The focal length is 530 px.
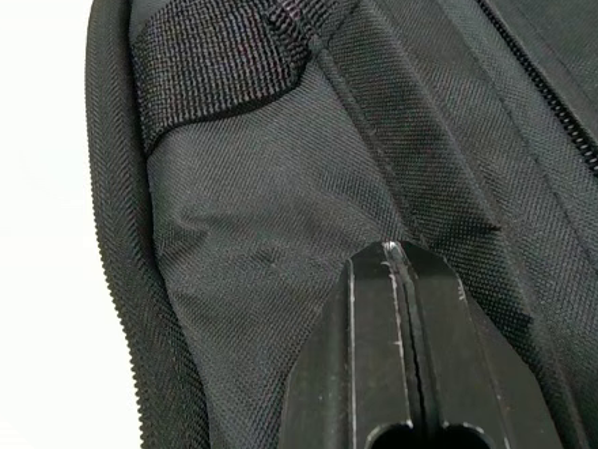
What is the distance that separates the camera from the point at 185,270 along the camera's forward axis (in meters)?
0.12

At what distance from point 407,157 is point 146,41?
86 millimetres

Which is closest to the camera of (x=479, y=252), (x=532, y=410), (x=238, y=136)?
(x=532, y=410)

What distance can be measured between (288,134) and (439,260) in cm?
5.4

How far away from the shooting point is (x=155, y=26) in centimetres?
15.0

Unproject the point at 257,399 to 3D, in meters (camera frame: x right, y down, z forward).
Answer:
(-0.007, 0.030, 0.094)

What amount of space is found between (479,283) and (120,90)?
0.11 meters

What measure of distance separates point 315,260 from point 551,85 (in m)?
0.06

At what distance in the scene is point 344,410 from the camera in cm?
6.1

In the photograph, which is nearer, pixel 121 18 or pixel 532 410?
pixel 532 410

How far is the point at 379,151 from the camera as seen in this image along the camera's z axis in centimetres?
11.1

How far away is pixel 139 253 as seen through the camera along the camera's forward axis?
0.12 metres

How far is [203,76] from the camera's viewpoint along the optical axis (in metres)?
0.13

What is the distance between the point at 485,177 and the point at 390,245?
0.97 inches

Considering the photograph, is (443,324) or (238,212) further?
(238,212)

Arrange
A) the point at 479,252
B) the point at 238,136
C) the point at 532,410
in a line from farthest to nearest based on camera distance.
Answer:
the point at 238,136 → the point at 479,252 → the point at 532,410

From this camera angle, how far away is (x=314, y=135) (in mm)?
120

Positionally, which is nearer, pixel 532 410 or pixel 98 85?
pixel 532 410

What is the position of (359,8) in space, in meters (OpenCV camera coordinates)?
(0.014, -0.049, 0.119)

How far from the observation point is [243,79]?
12.9 cm

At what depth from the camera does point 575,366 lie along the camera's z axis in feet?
0.26

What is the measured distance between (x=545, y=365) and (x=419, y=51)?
6.8 centimetres

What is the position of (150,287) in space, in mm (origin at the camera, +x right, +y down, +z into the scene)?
(-31, 13, 115)
